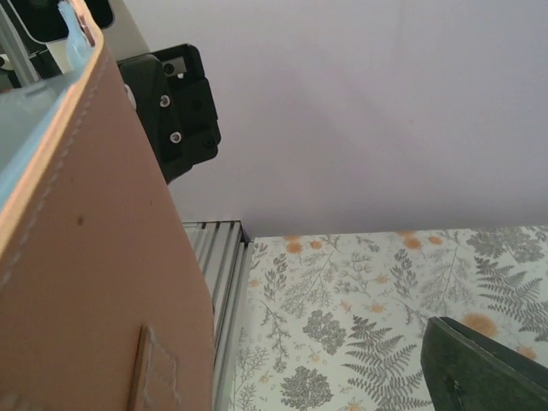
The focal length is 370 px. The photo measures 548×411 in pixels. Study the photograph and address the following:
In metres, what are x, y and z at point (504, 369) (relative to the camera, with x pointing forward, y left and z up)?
(0.069, -0.042, -0.030)

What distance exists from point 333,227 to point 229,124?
0.29m

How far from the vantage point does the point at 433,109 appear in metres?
0.58

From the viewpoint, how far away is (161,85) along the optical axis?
184 mm

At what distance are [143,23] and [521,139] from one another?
0.61 meters

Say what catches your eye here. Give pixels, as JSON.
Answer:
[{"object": "tan outer cover", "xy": [59, 283]}]

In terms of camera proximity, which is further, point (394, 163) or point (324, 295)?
point (394, 163)

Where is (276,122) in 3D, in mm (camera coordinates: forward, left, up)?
(614, -2, 137)

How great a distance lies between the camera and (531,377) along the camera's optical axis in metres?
0.06

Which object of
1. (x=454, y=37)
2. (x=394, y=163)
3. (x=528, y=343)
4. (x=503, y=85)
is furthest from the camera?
(x=394, y=163)

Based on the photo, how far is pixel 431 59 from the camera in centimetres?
54.3

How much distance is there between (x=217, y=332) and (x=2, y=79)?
68.5 cm

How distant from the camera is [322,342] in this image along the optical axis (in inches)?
19.96

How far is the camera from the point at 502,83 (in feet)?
1.83

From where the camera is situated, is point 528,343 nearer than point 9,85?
Yes

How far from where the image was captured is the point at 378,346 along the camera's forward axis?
493 millimetres

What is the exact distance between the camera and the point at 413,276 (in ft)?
1.92
